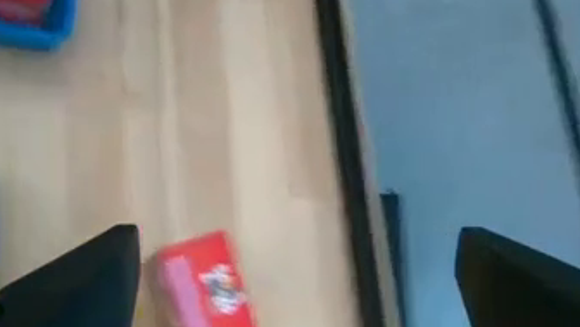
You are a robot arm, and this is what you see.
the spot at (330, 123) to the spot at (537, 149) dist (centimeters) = 141
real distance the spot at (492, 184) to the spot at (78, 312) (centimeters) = 171
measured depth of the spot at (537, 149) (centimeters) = 176
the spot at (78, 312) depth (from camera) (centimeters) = 8
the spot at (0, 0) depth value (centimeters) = 39
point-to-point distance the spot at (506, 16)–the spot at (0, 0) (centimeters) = 175
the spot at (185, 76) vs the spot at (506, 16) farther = spot at (506, 16)
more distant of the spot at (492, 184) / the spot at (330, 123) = spot at (492, 184)
